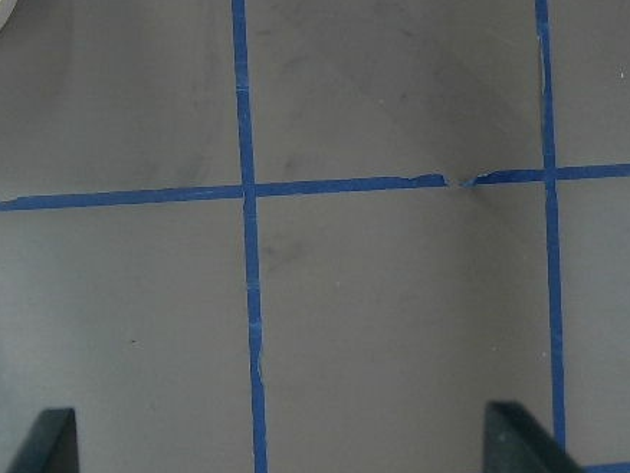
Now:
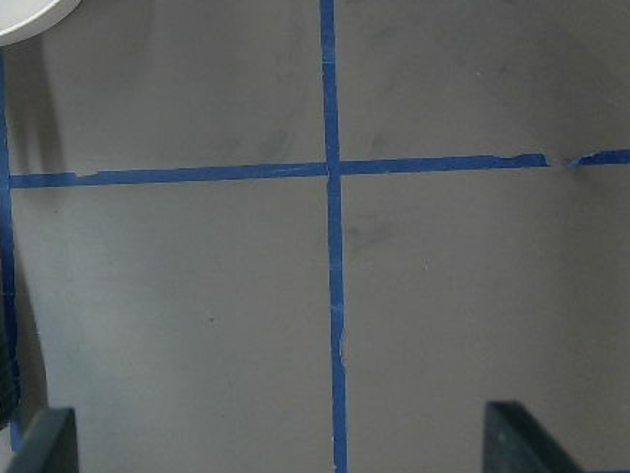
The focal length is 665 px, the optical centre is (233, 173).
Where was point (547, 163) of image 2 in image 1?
[446, 183]
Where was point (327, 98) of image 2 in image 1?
[241, 124]
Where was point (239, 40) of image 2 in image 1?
[157, 69]
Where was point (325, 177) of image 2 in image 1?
[241, 199]
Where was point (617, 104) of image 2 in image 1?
[507, 128]
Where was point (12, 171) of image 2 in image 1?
out of view
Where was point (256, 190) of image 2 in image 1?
[175, 212]
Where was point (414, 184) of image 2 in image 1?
[325, 205]
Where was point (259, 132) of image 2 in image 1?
[177, 157]
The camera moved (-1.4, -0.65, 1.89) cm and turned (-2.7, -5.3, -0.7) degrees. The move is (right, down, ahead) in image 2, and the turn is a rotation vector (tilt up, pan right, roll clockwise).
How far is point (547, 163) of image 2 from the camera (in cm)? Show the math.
Match in image 1: (446, 183)
Lens distortion: small
Corrected for the turn = (446, 183) rotated by (2.7, 5.3, 0.7) degrees = (516, 155)
Disparity in x = 516 - 547 = -31 px
Pixels from centre = 516 - 233 = 283 px
Depth = (focal length × move right - pixels from centre × move ahead) / disparity = (665 × (-1.4) - 283 × 1.89) / (-31) = (-931 - 534.87) / (-31) = -1465.87 / (-31) = 47.3 cm
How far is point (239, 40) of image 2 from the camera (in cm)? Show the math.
Match in image 1: (157, 69)
Lens distortion: small
Corrected for the turn = (157, 69) rotated by (2.7, 5.3, 0.7) degrees = (220, 37)
Disparity in x = 220 - 239 = -19 px
Pixels from centre = 220 - 233 = -13 px
Depth = (focal length × move right - pixels from centre × move ahead) / disparity = (665 × (-1.4) - (-13) × 1.89) / (-19) = (-931 - (-24.57)) / (-19) = -906.43 / (-19) = 47.7 cm
